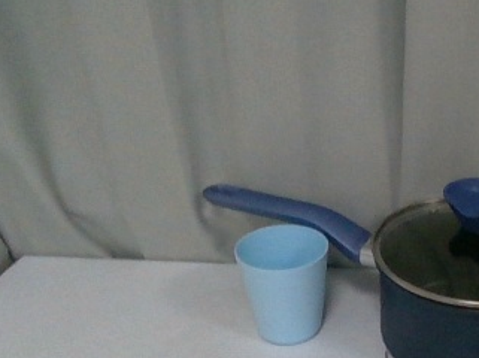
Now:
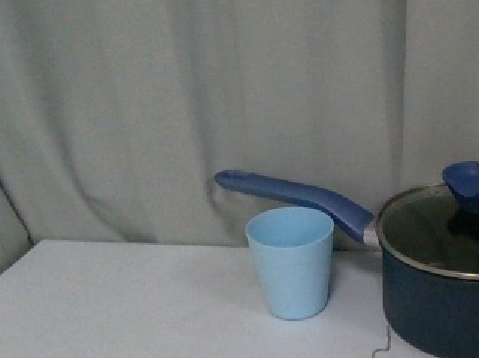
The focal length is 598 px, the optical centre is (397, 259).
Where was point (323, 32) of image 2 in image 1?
[316, 40]
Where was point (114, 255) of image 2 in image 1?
[98, 273]
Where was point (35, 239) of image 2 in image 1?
[15, 255]
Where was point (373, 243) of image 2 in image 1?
[370, 264]
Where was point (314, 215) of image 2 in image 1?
[307, 234]
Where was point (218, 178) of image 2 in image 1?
[207, 193]
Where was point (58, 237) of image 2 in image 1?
[40, 253]
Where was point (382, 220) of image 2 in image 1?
[380, 240]
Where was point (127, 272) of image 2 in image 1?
[111, 291]
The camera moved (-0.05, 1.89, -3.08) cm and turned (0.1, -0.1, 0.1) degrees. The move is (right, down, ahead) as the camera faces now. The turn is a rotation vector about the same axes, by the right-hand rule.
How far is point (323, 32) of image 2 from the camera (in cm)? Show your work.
Same point in image 1: (316, 40)
Lens distortion: small
Without the rotation = (316, 40) rotated by (-0.1, 0.1, -0.1) degrees = (317, 41)
Disparity in y = 41 - 32 = 9 px, too small to triangulate
Estimated depth ≈ 50.2 cm
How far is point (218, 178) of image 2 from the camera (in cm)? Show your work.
Same point in image 1: (207, 193)
Lens distortion: small
Without the rotation = (207, 193) rotated by (-0.1, 0.1, -0.1) degrees = (208, 194)
Disparity in y = 194 - 178 = 16 px
Pixels from centre = 194 - 259 = -65 px
Depth = (focal length * move down - pixels from centre * move ahead) / disparity = (598 * 1.89 - (-65) * (-3.08)) / 16 = (1130.22 - 200.2) / 16 = 930.02 / 16 = 58.1 cm
